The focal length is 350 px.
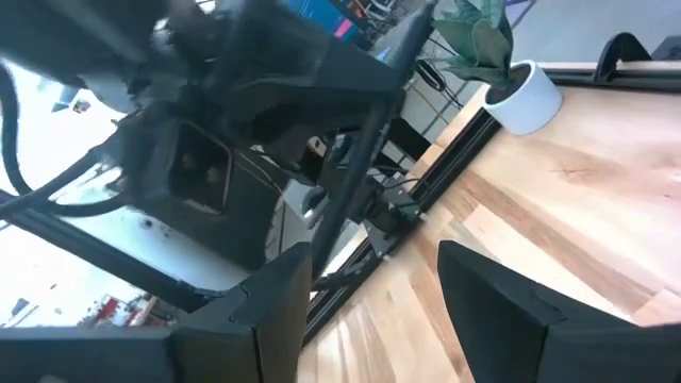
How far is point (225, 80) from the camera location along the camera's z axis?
0.15 metres

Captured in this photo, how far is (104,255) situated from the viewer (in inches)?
24.29

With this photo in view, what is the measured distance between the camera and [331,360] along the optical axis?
63.5cm

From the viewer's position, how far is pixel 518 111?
52.6 centimetres

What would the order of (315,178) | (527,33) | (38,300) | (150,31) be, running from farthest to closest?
1. (38,300)
2. (527,33)
3. (315,178)
4. (150,31)

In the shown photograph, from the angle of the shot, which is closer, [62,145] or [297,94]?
[297,94]

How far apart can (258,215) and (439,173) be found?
160.88 inches

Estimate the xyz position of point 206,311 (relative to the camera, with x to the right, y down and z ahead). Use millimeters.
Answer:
(-25, 22, 64)

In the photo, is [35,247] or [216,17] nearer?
[216,17]

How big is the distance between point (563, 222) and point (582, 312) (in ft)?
1.35

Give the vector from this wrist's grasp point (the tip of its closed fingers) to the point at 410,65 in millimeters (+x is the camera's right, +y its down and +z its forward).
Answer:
(20, -77, 47)

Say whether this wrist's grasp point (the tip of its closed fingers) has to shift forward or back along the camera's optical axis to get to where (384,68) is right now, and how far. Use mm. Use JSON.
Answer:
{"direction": "forward", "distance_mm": 40}

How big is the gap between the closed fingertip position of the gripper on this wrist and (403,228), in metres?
0.56

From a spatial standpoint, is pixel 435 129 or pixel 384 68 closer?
pixel 384 68

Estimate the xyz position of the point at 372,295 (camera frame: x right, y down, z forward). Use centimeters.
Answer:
(5.8, 19.1, 64.6)

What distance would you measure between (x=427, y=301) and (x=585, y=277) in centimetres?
22.3

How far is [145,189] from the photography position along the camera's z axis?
0.16m

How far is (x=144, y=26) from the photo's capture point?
0.14m

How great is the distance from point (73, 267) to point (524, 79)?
4692mm

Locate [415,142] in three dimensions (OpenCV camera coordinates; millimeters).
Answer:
(225, -157, 1058)

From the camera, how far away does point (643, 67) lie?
0.43 meters

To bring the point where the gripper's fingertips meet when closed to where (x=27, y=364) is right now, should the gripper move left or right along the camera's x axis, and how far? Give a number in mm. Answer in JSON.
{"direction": "left", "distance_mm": 43}

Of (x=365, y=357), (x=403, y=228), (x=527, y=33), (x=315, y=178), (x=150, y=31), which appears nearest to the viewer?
(x=150, y=31)

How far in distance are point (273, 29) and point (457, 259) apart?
0.435 ft

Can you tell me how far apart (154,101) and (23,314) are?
15.410 feet

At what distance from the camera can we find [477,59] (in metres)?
0.51

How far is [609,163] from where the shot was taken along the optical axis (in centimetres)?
40.3
